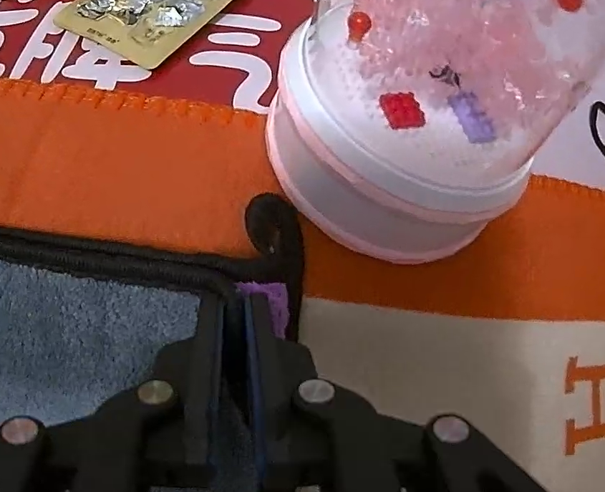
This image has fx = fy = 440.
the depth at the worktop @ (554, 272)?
The range from the camera to the worktop @ (554, 272) is 0.179 metres.
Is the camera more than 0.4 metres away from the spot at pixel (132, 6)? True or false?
False.
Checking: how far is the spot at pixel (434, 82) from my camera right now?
In this image, the depth of the spot at pixel (434, 82) is roughly 0.114 metres.
